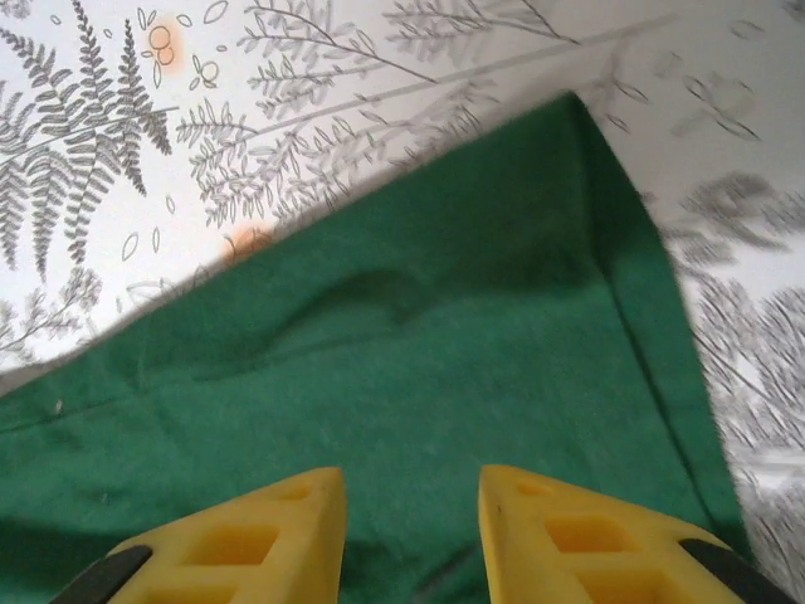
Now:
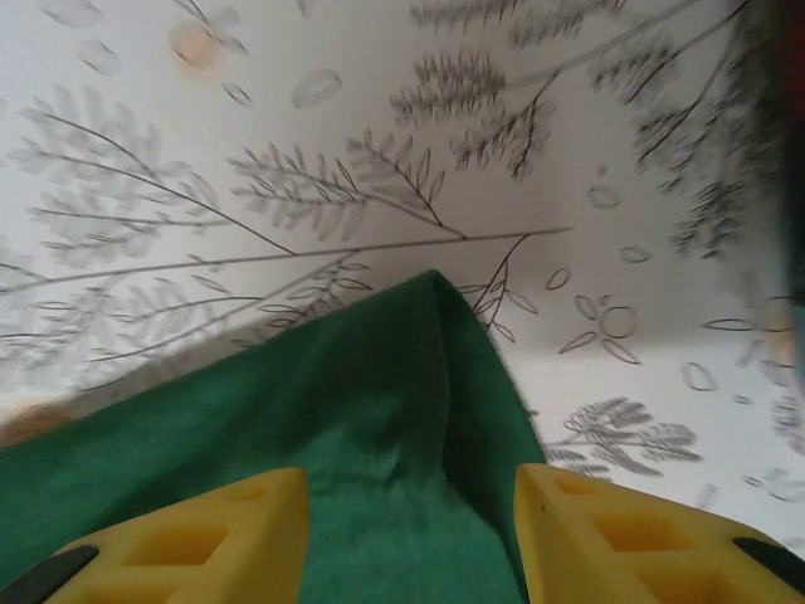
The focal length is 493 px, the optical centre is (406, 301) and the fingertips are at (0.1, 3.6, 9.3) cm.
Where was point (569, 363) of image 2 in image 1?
[683, 144]
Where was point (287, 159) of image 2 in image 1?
[427, 4]
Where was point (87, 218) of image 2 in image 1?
[285, 79]
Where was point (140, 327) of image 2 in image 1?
[320, 160]
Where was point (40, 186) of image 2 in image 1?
[255, 62]
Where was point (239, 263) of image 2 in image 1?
[393, 96]
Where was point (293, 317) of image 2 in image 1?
[437, 135]
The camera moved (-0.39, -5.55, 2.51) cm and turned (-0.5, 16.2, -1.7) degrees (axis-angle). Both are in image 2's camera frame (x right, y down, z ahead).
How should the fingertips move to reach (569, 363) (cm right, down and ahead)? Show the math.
Match in image 1: (683, 144)
Lens distortion: small
Without the rotation = (683, 144) rotated by (0.5, -16.2, 1.7) degrees = (525, 162)
Disparity in y = 162 - 363 = -201 px
Pixels from centre = 162 - 301 = -139 px
Depth = (focal length * move down - pixels from centre * move ahead) / disparity = (493 * (-5.55) - (-139) * 2.51) / (-201) = (-2736.15 - (-348.89)) / (-201) = -2387.26 / (-201) = 11.9 cm
Right of the camera = (x - centre x) * depth / focal length = (569 - 406) * 11.9 / 493 = 3.9 cm
Down from the camera = (y - centre y) * depth / focal length = (363 - 301) * 11.9 / 493 = 1.5 cm
Offset = (right, down, depth) - fingertips = (3.9, 1.5, 11.9) - (0.1, 3.6, 9.3) = (3.8, -2.1, 2.6) cm
Between the fingers? no
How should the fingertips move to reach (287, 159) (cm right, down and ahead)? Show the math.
Match in image 1: (427, 4)
Lens distortion: small
Without the rotation = (427, 4) rotated by (0.5, -16.2, 1.7) degrees = (294, -11)
Disparity in y = -11 - 159 = -170 px
Pixels from centre = -11 - 301 = -312 px
Depth = (focal length * move down - pixels from centre * move ahead) / disparity = (493 * (-5.55) - (-312) * 2.51) / (-170) = (-2736.15 - (-783.12)) / (-170) = -1953.03 / (-170) = 11.5 cm
Right of the camera = (x - centre x) * depth / focal length = (287 - 406) * 11.5 / 493 = -2.8 cm
Down from the camera = (y - centre y) * depth / focal length = (159 - 301) * 11.5 / 493 = -3.3 cm
Offset = (right, down, depth) - fingertips = (-2.8, -3.3, 11.5) - (0.1, 3.6, 9.3) = (-2.9, -6.9, 2.2) cm
Between the fingers? no
